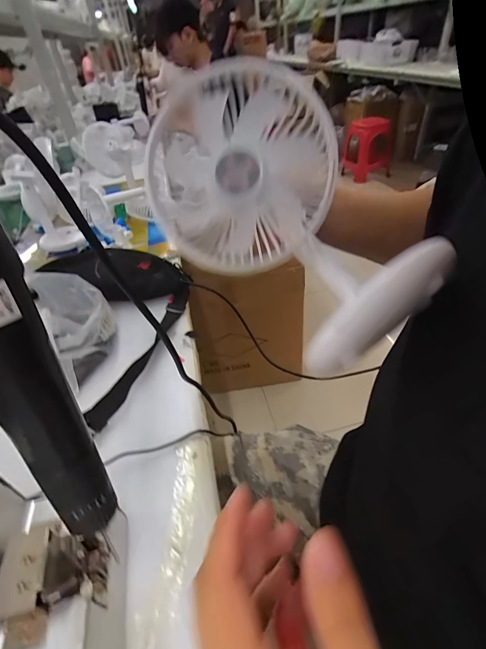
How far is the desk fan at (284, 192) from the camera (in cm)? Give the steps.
Edge pixels: (172, 88), (389, 333)
Real size ≈ 23.7 cm
Apparent size = √((389 - 172)² + (333 - 88)²) = 327 px
Focal length ≈ 340 px
Depth = focal length · real size / apparent size = 340 · 23.7 / 327 = 24.6 cm
